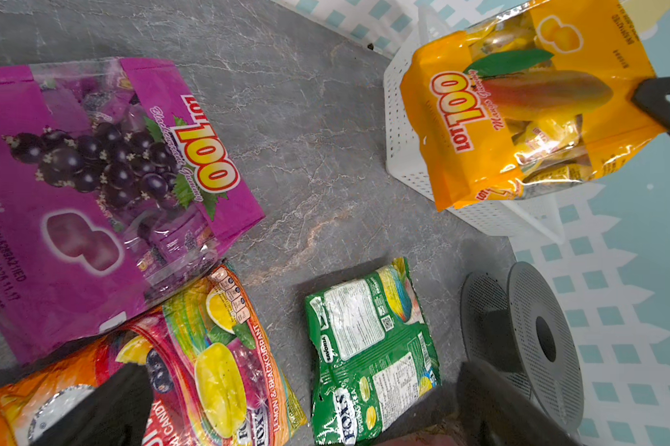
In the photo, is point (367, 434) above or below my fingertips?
Point (367, 434) appears below the fingertips in the photo.

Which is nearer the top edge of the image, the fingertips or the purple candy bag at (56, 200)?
The purple candy bag at (56, 200) is nearer the top of the image than the fingertips.

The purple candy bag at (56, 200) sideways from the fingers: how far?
To line the gripper up with the purple candy bag, it needs to move 123 mm to the left.

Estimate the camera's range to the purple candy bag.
In this image, the depth of the purple candy bag is roughly 164 mm.

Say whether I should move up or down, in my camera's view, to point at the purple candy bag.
As shown by the wrist cam, the gripper reaches the purple candy bag in aim by moving up.

